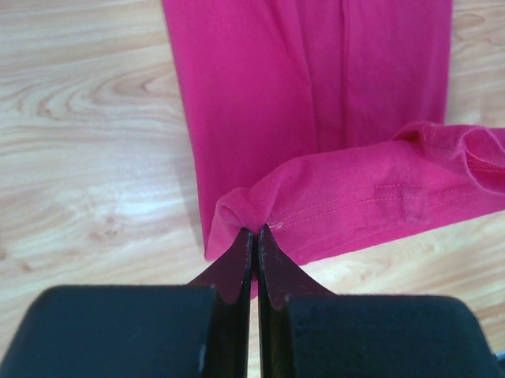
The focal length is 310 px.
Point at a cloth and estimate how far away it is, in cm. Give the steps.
Location: (314, 100)
Endpoints: (191, 139), (446, 95)
Apparent size = √((446 − 191)² + (139 − 95)²) = 259 px
Real size ≈ 22.4 cm
Distance from the camera = focal length × real size ÷ apparent size = 310 × 22.4 ÷ 259 = 26.8 cm
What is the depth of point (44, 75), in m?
0.215
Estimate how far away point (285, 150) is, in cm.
25.3
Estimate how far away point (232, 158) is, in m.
0.248
